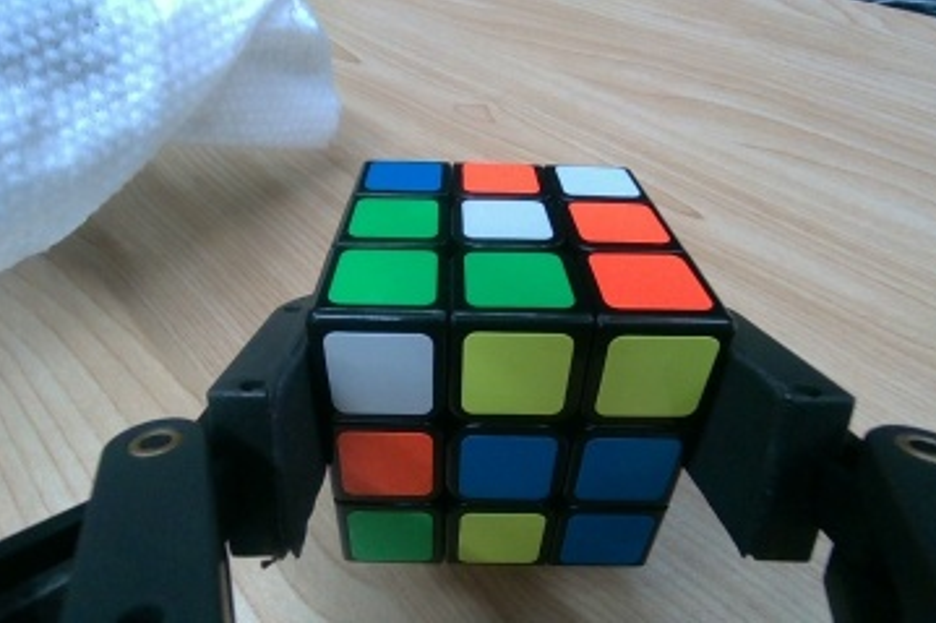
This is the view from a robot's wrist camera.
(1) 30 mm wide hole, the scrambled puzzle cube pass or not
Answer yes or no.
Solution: No.
